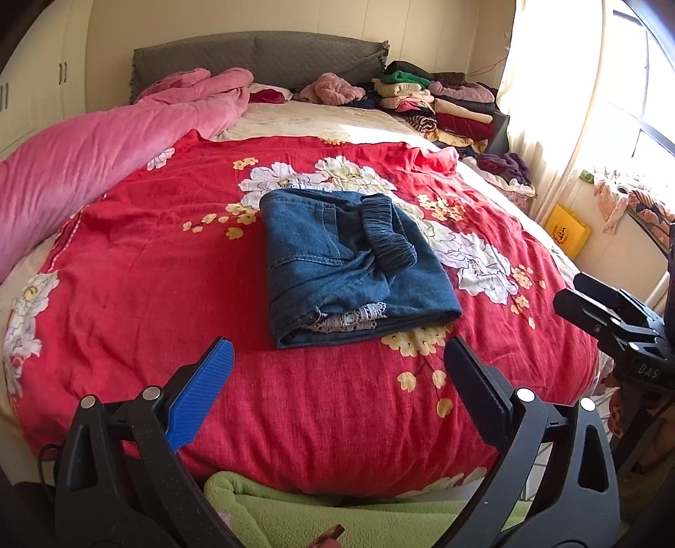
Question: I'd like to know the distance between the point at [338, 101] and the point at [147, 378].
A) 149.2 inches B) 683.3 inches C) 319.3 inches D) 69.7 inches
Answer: D

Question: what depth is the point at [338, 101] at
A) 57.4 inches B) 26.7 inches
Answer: A

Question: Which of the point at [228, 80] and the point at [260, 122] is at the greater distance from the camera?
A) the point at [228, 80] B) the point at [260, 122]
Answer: A

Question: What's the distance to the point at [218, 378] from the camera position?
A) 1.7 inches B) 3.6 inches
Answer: B

